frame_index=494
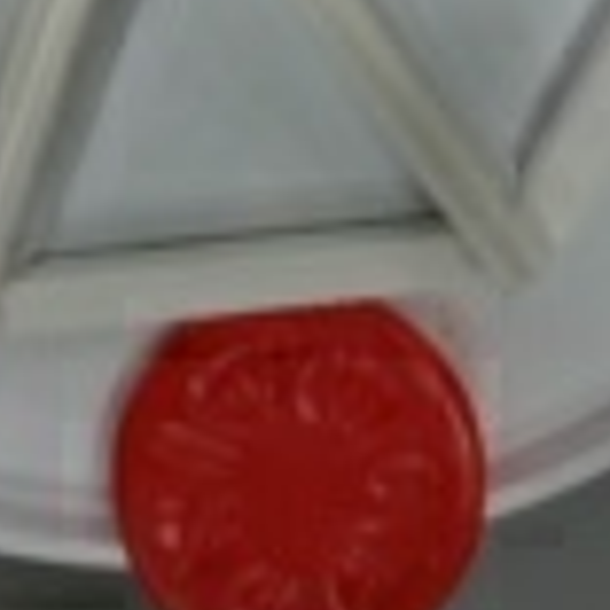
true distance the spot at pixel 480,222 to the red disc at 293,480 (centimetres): 6
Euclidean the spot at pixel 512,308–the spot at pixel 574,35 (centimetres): 5
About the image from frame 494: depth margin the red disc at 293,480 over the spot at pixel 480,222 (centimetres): 3
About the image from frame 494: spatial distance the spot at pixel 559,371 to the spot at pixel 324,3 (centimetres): 8
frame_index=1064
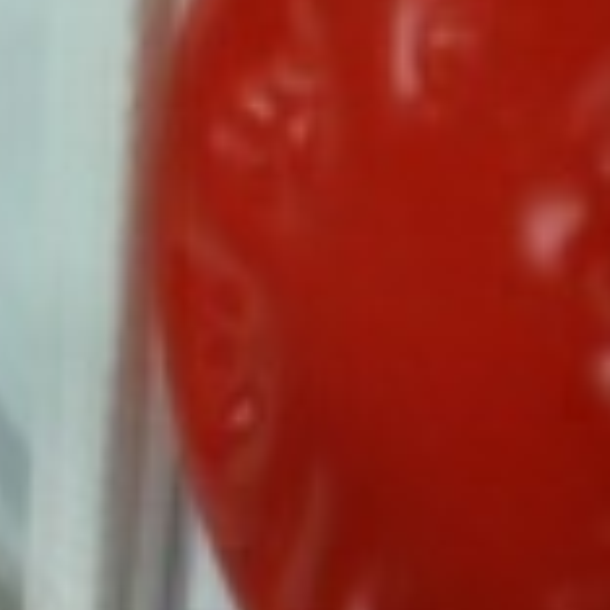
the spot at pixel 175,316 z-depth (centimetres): 9
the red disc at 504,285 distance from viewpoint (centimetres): 6
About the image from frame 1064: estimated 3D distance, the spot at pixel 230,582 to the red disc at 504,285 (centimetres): 4
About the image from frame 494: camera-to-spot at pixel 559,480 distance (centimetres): 21
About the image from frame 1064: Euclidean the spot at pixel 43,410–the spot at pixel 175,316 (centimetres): 2
